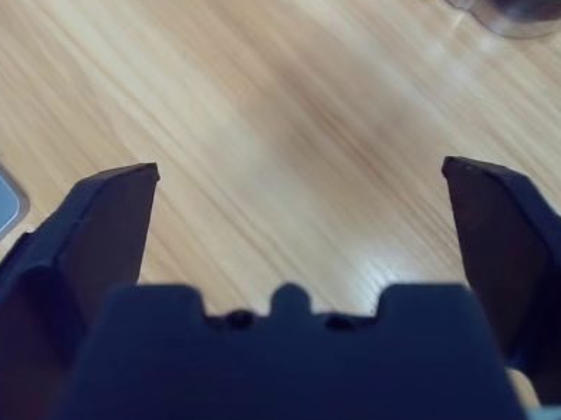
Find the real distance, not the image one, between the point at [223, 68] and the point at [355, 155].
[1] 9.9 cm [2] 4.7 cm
1
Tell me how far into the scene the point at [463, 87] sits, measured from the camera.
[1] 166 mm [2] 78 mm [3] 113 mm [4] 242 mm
4
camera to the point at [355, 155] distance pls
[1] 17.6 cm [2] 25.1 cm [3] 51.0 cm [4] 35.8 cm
2
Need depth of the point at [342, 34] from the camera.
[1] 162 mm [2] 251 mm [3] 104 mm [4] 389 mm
2
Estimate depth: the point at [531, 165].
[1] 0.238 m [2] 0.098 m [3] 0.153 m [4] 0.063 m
1
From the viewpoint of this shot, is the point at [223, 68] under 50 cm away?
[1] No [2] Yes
2
